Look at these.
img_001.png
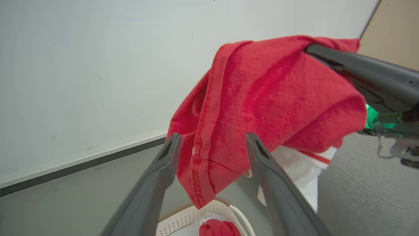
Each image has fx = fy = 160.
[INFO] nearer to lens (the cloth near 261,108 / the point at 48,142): cloth near 261,108
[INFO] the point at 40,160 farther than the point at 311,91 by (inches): 17.5
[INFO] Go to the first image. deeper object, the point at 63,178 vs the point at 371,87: point at 63,178
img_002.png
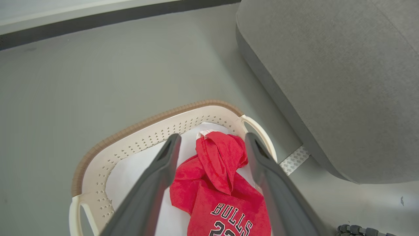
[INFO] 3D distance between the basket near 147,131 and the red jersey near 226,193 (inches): 6.8
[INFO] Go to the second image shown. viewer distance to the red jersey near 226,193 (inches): 10.3
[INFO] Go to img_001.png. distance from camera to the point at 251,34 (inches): 28.4
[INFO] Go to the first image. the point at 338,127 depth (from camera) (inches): 4.4
